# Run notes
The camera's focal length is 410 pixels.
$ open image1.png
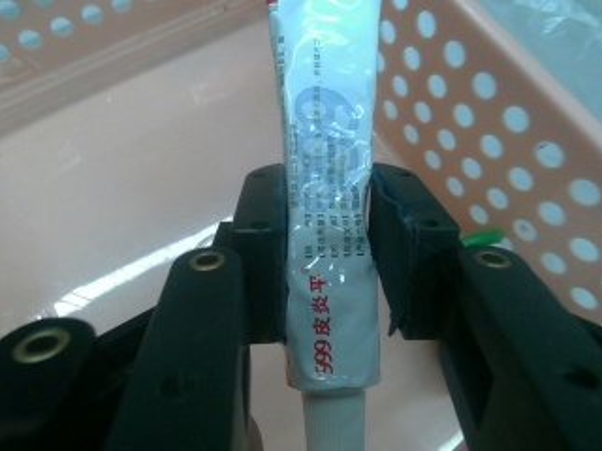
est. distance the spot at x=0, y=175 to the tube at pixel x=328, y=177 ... 17 cm.
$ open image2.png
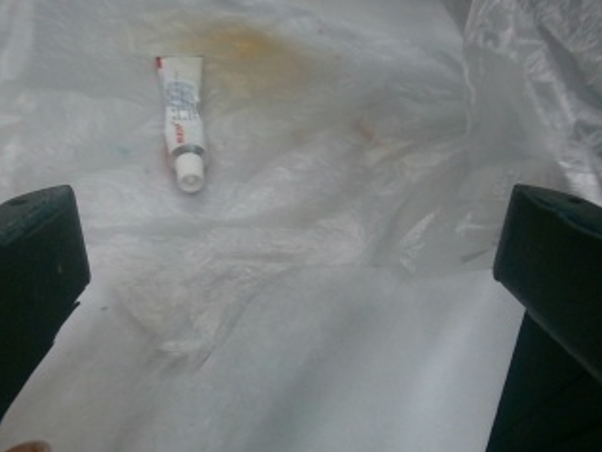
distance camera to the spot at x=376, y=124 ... 28 cm.
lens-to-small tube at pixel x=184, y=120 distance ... 23 cm.
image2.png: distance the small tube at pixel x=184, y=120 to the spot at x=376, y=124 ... 12 cm.
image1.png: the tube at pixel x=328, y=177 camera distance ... 9 cm.
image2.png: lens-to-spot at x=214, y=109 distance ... 26 cm.
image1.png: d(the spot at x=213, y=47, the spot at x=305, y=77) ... 14 cm.
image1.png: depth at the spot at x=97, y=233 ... 18 cm.
